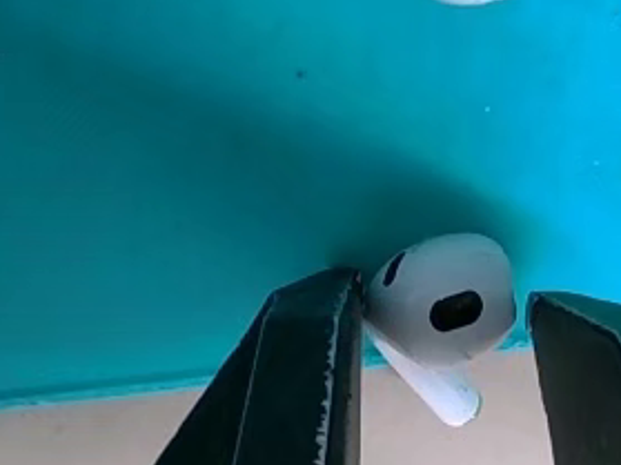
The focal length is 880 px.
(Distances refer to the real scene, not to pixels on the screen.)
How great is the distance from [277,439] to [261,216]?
0.035 meters

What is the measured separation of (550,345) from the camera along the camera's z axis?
0.087 m

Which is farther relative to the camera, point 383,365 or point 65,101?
point 383,365

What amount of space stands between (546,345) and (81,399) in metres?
0.053

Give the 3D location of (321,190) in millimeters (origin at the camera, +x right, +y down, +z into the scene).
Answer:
(1, -4, 94)

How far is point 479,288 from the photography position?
0.291 ft

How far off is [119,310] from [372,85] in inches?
1.47

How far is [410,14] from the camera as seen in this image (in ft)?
0.272

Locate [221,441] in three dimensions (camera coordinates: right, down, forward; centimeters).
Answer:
(-0.6, 1.5, 6.5)

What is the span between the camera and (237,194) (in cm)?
9.2

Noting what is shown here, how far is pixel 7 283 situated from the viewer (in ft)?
0.310

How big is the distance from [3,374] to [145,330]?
0.017 m

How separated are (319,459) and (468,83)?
0.044 meters

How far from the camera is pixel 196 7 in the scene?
0.261ft

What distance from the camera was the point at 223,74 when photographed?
0.275 ft

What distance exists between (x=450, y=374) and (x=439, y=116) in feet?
0.093

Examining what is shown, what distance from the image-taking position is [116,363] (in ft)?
0.337

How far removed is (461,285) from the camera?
0.089 metres

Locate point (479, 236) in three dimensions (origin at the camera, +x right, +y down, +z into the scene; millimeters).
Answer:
(19, 0, 96)
